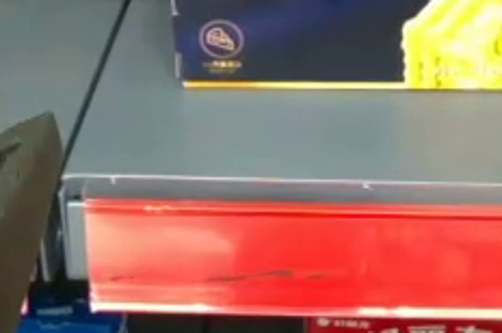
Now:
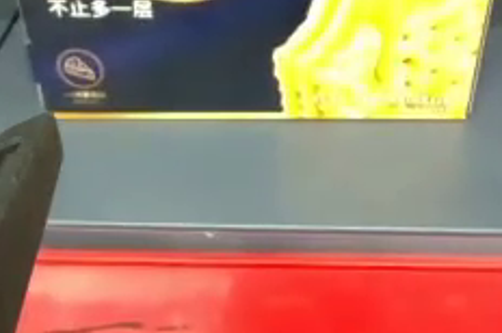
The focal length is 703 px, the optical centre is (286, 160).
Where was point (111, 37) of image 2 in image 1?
[254, 10]
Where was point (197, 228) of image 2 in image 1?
[346, 183]
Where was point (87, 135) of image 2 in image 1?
[218, 103]
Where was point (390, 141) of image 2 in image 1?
out of view
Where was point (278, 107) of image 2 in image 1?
[400, 77]
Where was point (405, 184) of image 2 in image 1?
out of view
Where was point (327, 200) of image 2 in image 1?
[459, 160]
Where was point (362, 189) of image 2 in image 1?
[489, 151]
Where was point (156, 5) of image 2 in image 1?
out of view
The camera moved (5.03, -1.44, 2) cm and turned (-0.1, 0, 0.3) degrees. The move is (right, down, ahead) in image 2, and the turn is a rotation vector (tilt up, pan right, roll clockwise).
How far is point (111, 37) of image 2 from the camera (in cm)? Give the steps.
Match in image 1: (254, 10)
Lens distortion: small
With the camera's turn undone = (254, 10) rotated by (0.1, 0, -0.3) degrees = (253, 9)
Disparity in x = 253 - 111 = 142 px
Pixels from centre = 253 - 286 = -33 px
Depth = (focal length * move right - pixels from centre * move ahead) / disparity = (703 * 5.03 - (-33) * 2) / 142 = (3536.09 - (-66)) / 142 = 3602.09 / 142 = 25.4 cm
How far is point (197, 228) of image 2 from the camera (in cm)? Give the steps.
Match in image 1: (346, 183)
Lens distortion: small
With the camera's turn undone = (346, 183) rotated by (0.1, 0, -0.3) degrees = (346, 181)
Disparity in x = 346 - 197 = 149 px
Pixels from centre = 346 - 286 = 60 px
Depth = (focal length * move right - pixels from centre * move ahead) / disparity = (703 * 5.03 - 60 * 2) / 149 = (3536.09 - 120) / 149 = 3416.09 / 149 = 22.9 cm
